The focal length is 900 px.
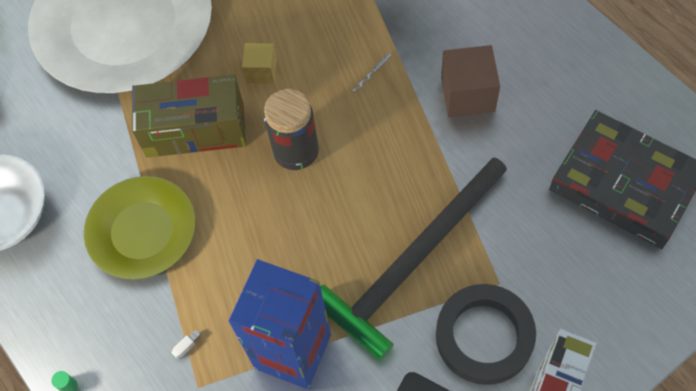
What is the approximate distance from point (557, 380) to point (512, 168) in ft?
1.195

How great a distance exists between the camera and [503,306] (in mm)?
1062

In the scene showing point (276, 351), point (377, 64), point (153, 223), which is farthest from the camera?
point (377, 64)

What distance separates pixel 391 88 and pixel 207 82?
24.9cm

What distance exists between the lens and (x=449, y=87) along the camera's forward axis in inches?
45.15

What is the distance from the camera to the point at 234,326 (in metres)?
0.904

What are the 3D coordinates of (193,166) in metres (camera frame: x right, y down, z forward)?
(-0.203, -0.038, 1.184)

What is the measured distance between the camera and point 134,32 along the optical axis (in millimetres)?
1277

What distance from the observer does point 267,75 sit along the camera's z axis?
3.991 feet

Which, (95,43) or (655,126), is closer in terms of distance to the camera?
(655,126)

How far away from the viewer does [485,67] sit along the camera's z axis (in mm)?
1154

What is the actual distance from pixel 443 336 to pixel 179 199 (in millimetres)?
376

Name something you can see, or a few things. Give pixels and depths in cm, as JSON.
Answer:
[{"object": "hammer", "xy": [406, 265], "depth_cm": 108.4}, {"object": "jar", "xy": [291, 129], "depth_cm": 107.8}, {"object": "plate", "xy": [139, 227], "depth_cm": 114.5}]

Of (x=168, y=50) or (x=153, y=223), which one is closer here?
(x=153, y=223)

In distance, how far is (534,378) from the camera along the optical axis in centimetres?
104.2

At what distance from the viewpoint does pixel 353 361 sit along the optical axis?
1062 mm

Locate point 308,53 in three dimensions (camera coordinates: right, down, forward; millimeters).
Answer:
(-54, -197, 1252)

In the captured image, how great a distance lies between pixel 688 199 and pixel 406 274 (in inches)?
13.88
